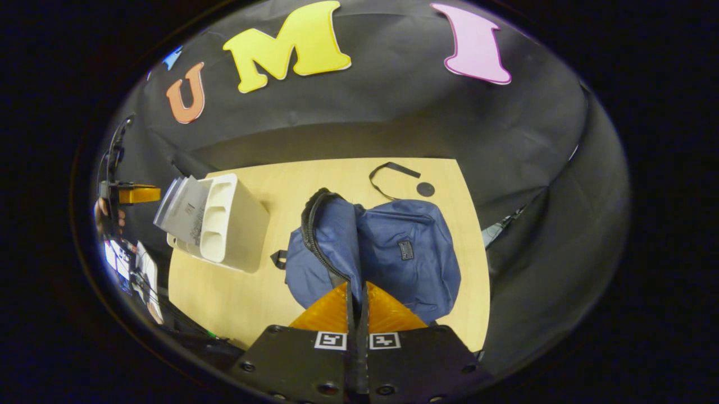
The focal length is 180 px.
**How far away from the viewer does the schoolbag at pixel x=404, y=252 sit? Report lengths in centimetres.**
37.5

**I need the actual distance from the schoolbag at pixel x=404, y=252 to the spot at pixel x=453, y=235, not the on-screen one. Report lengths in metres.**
0.149

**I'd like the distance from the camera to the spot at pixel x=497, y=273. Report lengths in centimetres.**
74.0

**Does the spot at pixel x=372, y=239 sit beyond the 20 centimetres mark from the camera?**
Yep.

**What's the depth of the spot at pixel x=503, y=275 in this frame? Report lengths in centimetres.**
68.7

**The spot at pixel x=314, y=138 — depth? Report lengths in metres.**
0.506

